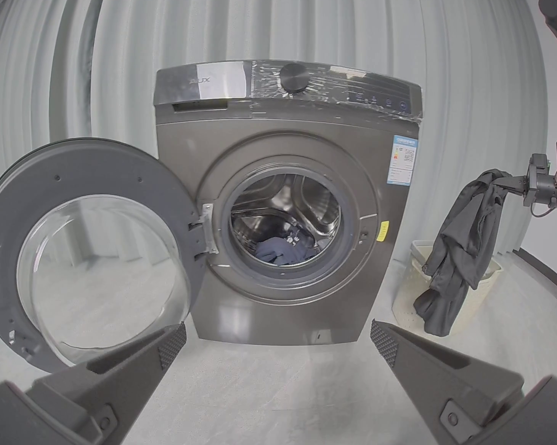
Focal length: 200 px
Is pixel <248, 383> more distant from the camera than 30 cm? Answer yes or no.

yes

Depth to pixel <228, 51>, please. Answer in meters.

Its depth is about 0.68 m.

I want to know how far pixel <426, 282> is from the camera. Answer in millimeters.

About 566 mm.

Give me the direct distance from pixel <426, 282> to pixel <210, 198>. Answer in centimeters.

They're about 72 cm apart.

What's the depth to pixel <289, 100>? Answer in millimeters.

Close to 340 mm.

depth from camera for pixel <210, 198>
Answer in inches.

About 17 in.

